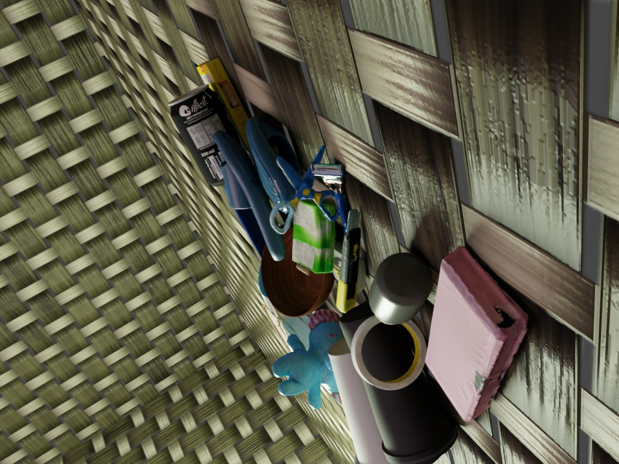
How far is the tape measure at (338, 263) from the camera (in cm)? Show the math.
Opposite edges: (361, 246), (361, 290)
True size across the line of sight ~ 6.1 cm
Size in pixels = 290 - 246 = 44 px
Focal length ~ 590 px
Distance = focal length * true size / size in pixels = 590 * 6.1 / 44 = 81.8 cm
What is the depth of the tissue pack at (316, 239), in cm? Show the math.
Opposite edges: (323, 197), (319, 273)
True size across the line of sight ~ 10.7 cm
Size in pixels = sqrt((323 - 319)**2 + (273 - 197)**2) = 76 px
Distance = focal length * true size / size in pixels = 590 * 10.7 / 76 = 83.1 cm
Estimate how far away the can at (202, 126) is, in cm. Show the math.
Opposite edges: (177, 97), (223, 184)
True size across the line of sight ~ 15.5 cm
Size in pixels = sqrt((223 - 177)**2 + (184 - 97)**2) = 98 px
Distance = focal length * true size / size in pixels = 590 * 15.5 / 98 = 93.3 cm
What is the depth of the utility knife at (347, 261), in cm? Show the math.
Opposite edges: (355, 209), (344, 313)
True size across the line of sight ~ 13.5 cm
Size in pixels = sqrt((355 - 344)**2 + (313 - 209)**2) = 105 px
Distance = focal length * true size / size in pixels = 590 * 13.5 / 105 = 75.9 cm
